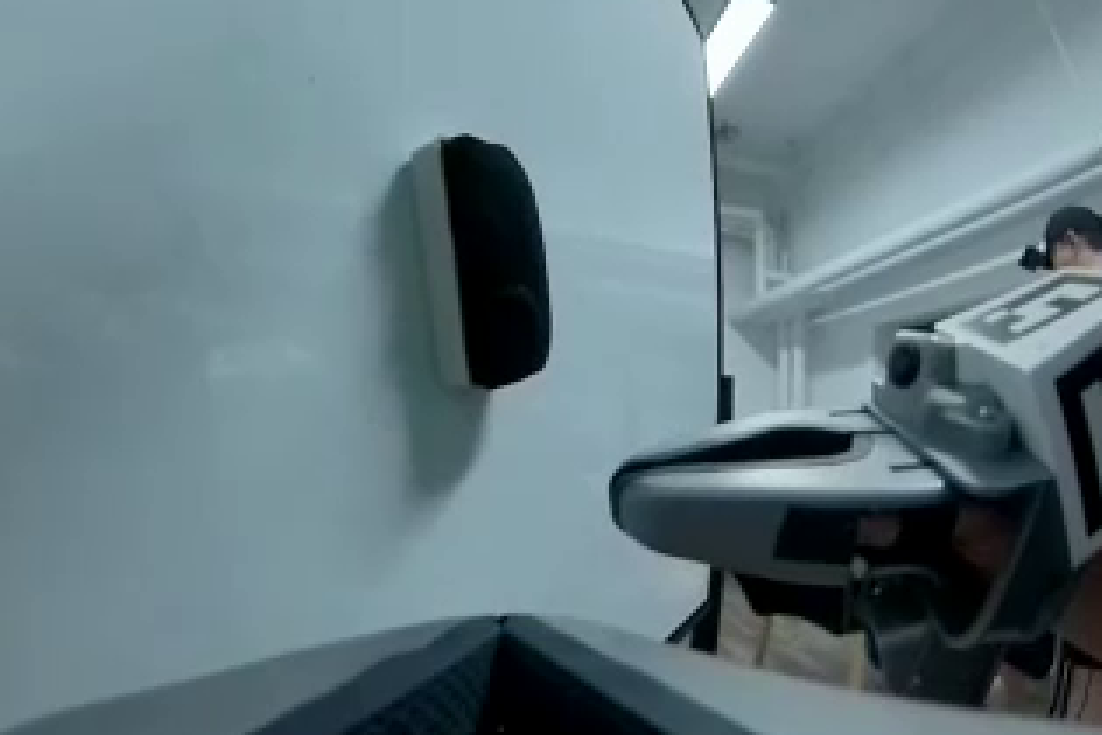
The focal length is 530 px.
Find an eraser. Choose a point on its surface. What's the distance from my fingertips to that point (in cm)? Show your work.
Where the fingertips would meet: at (520, 607), depth: about 11.0 cm
Eraser: at (481, 260), depth: about 20.3 cm
Ahead = object depth - fingertip depth = 20.3 - 11.0 = 9.3 cm
Right of the fingertips: about -0.9 cm
Down from the fingertips: about -9.4 cm
Distance = sqrt(ahead^2 + right^2 + down^2) = sqrt(9.3^2 + (-0.9)^2 + (-9.4)^2) = 13.3 cm
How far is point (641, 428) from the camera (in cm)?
41.3
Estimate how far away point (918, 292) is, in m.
2.554
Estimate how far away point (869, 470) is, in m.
0.146
